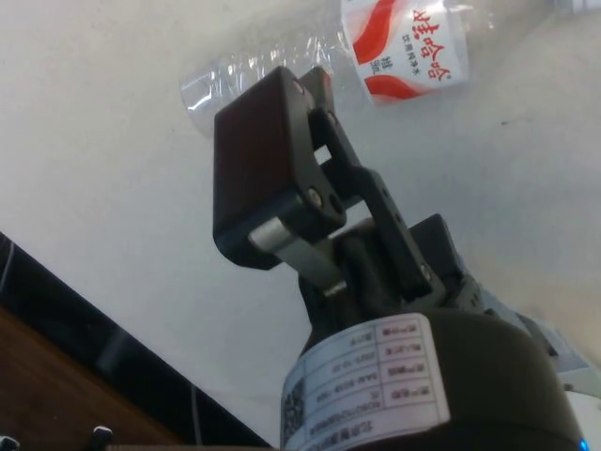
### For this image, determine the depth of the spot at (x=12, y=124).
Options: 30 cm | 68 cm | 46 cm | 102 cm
46 cm

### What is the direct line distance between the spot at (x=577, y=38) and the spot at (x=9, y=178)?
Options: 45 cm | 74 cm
45 cm

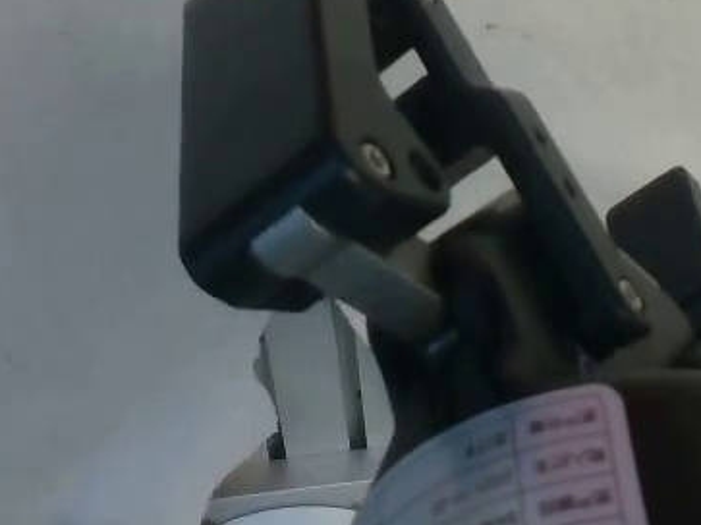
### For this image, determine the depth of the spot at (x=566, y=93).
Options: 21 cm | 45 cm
45 cm

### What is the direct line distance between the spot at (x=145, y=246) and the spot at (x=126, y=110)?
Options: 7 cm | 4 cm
7 cm

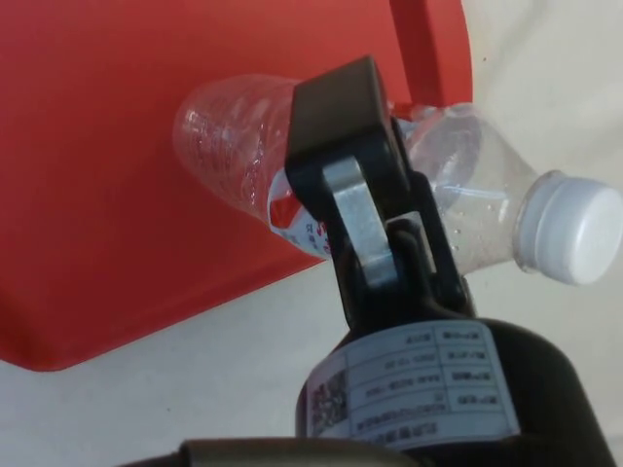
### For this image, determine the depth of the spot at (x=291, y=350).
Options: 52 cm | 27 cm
52 cm

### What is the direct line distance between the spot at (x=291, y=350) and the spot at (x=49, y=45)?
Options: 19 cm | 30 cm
30 cm

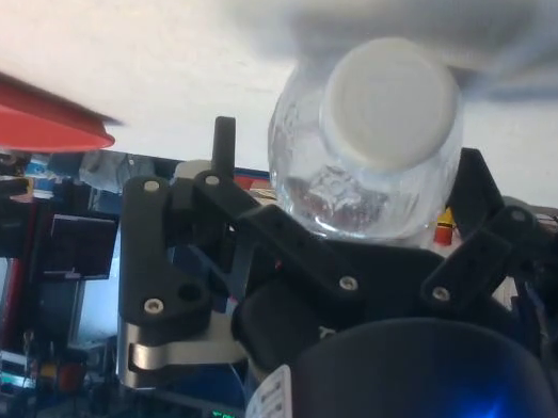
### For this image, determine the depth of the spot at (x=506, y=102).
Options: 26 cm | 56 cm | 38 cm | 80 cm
26 cm

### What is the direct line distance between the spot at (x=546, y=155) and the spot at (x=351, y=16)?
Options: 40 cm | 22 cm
22 cm

